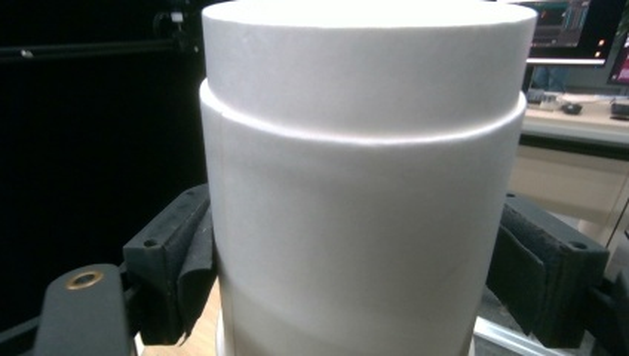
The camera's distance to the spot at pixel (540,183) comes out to 136.9 cm.
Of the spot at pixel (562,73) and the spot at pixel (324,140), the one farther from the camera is the spot at pixel (562,73).
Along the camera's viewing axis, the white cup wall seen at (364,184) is 4.9 cm out.
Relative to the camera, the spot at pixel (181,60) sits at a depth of 111.2 cm.
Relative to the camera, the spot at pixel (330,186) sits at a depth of 5.0 cm.
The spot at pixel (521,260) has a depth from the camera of 7.4 cm.
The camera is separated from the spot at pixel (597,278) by 6.5 cm.
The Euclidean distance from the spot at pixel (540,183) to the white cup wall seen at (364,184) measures 163.4 cm.
